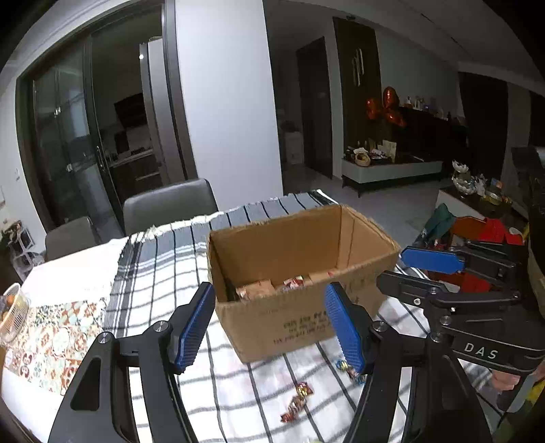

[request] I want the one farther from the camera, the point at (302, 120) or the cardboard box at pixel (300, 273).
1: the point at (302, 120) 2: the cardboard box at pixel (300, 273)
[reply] 1
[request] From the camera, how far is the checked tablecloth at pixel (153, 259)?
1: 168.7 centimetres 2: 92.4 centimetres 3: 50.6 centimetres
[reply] 3
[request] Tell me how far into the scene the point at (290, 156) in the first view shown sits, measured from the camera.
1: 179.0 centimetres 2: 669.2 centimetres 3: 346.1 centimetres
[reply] 3
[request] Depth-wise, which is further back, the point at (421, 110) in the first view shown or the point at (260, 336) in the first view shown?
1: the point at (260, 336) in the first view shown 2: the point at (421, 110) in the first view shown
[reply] 2
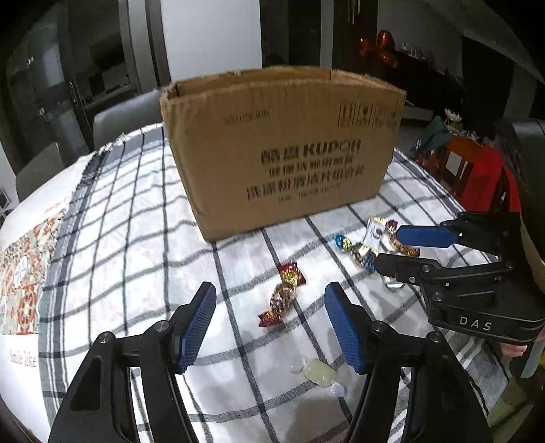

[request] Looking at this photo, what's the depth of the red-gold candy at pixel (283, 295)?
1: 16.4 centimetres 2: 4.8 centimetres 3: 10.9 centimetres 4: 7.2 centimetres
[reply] 1
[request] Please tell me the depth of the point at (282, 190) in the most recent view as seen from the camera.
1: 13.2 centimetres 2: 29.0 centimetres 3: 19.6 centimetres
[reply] 3
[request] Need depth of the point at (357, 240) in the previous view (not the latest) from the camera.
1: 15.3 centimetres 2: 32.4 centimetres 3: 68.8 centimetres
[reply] 2
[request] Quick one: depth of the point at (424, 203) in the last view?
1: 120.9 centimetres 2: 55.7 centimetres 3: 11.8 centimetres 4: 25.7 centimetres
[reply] 4
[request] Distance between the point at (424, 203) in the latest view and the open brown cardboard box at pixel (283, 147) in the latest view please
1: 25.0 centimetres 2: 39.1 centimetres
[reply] 1
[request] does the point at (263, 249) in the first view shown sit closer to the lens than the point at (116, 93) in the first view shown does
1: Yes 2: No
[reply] 1
